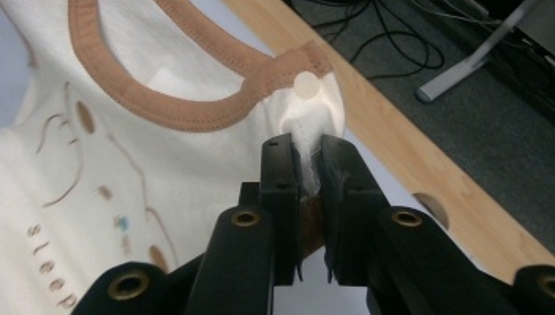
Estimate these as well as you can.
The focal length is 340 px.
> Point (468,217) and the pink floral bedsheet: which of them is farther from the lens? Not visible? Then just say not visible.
not visible
> Of point (415,68) and the white snap button, which has the smaller depth? Not visible? Then just say not visible.
The white snap button
> camera to point (21,57) distance pls
In feet, please.
1.0 ft
